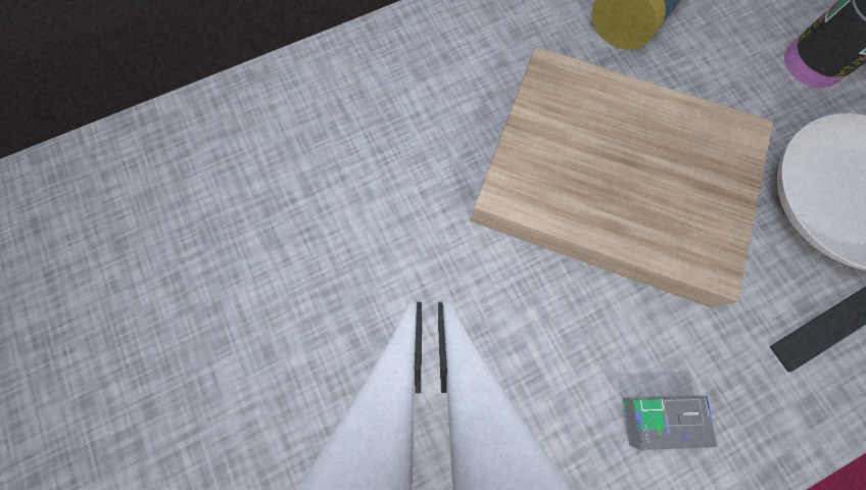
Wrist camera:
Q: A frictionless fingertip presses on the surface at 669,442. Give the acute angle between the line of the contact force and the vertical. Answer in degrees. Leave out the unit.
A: 2
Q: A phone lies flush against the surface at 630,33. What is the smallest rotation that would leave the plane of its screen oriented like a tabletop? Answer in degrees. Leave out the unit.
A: 90
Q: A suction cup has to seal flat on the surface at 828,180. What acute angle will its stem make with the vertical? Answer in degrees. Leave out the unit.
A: 0
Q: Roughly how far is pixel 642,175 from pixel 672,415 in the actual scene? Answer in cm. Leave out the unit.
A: 17.4
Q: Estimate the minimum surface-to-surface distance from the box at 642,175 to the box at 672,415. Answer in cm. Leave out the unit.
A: 6.8
